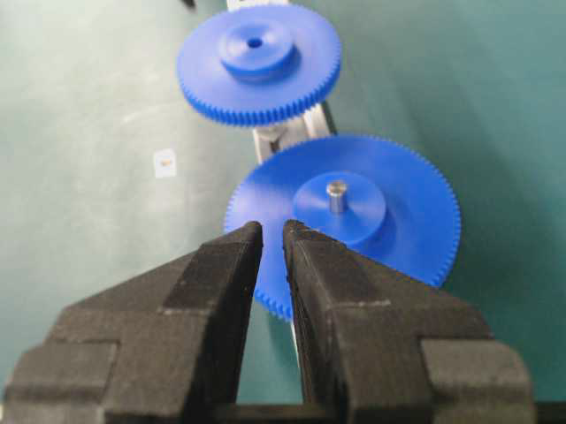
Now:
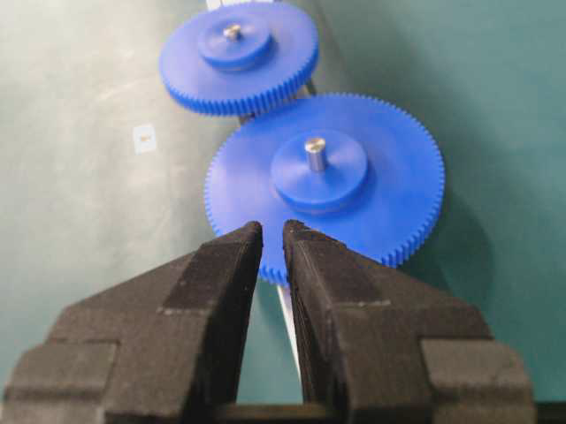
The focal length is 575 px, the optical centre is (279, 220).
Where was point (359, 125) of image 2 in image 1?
[379, 170]
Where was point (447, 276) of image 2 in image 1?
hidden
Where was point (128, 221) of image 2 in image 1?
[146, 245]
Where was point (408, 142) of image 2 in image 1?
[426, 190]
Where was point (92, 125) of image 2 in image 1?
[114, 147]
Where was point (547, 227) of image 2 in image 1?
[557, 281]
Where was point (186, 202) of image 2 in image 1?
[203, 231]
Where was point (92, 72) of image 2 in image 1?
[117, 93]
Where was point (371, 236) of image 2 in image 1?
hidden
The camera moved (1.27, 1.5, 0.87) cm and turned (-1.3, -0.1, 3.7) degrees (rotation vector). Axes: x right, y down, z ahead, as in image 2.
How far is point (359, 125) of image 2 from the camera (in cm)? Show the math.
Same point in image 1: (379, 170)
Lens distortion: small
With the camera's turn undone = (379, 170) rotated by (1.3, 0.1, -3.7) degrees = (376, 150)
Shift in y = 150 − 125 = 25 px
Pixels from centre = 150 − 220 = -70 px
Depth = (focal length × move down − pixels from centre × move ahead) ÷ shift = (575 × 1.5 − (-70) × 0.87) ÷ 25 = (862.5 − (-60.9)) ÷ 25 = 923.4 ÷ 25 = 36.9 cm
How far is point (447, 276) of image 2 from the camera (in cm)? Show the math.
Same point in image 1: hidden, so can't triangulate
Depth ≈ 35.7 cm
